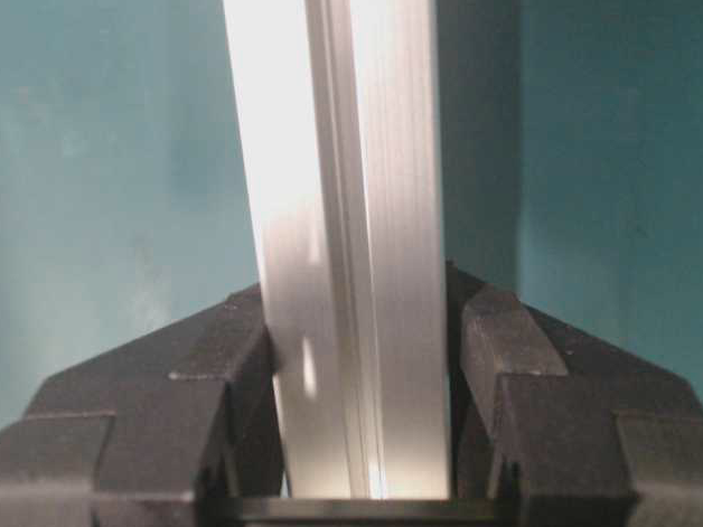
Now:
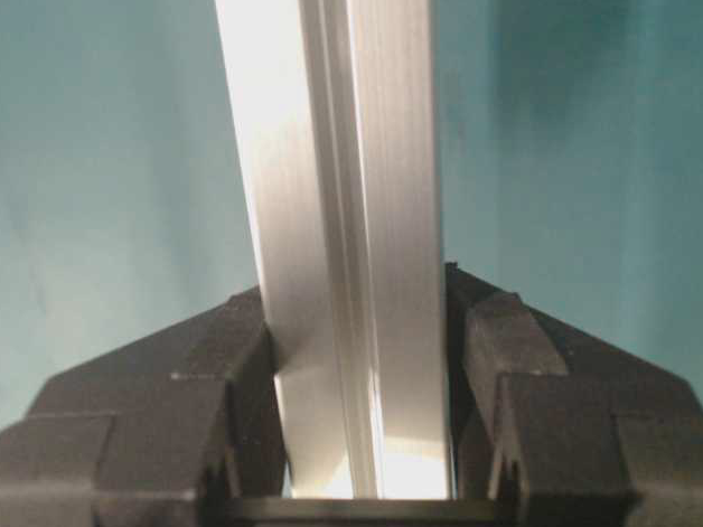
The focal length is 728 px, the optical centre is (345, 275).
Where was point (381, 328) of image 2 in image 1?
moved
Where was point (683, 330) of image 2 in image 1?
out of view
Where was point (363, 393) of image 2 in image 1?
moved
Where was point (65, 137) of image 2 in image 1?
out of view
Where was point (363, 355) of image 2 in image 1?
moved
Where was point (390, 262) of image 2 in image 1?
moved
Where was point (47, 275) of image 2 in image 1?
out of view
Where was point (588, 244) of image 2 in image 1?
hidden
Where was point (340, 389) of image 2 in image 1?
moved
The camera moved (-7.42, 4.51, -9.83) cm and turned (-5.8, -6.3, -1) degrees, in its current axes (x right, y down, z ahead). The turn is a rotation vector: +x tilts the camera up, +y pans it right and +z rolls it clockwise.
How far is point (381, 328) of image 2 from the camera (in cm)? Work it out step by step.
Match in image 1: it moved, so can't triangulate
Estimated depth ≈ 12.1 cm
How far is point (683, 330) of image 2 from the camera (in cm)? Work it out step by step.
Match in image 1: out of view, so can't triangulate
Estimated depth ≈ 32.7 cm
